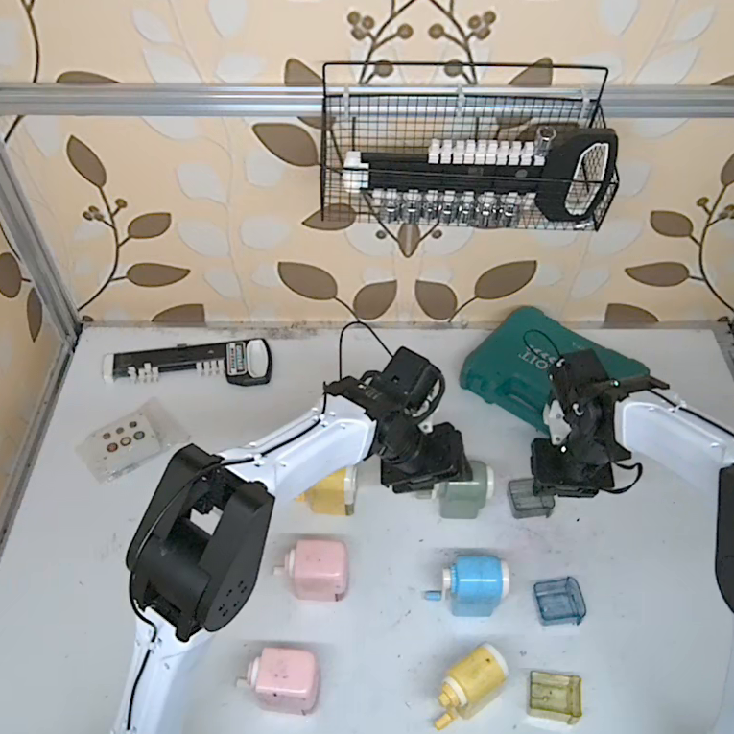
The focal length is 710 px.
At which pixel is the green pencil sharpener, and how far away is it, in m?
(461, 500), 0.956 m
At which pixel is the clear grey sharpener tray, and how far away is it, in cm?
(524, 505), 100.0 cm
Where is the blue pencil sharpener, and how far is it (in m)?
(472, 584), 0.850 m
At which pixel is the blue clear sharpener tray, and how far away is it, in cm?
(560, 602), 92.0 cm
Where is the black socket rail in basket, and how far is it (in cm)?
(569, 174), 85.0 cm
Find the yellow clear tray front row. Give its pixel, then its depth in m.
(551, 696), 0.845 m
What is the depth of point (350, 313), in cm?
124.7
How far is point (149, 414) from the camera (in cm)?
108.4
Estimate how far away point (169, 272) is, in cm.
118.0
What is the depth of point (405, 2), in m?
0.852
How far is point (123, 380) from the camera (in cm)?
115.2
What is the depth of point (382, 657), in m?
0.881
